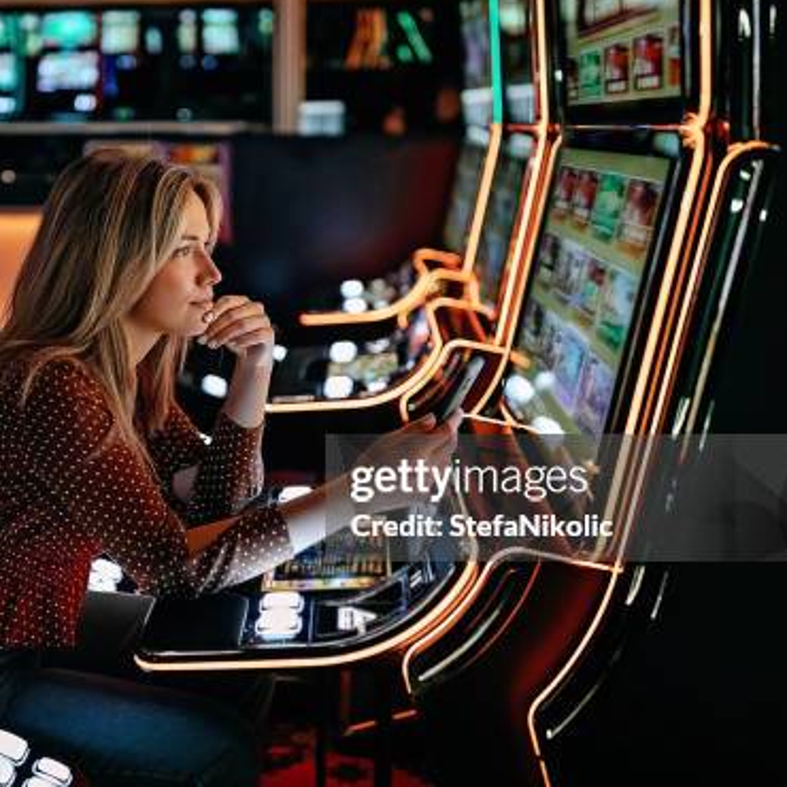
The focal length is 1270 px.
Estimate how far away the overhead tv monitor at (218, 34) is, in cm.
751.6
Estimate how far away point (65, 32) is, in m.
7.629
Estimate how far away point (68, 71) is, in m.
7.660
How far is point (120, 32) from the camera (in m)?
7.586
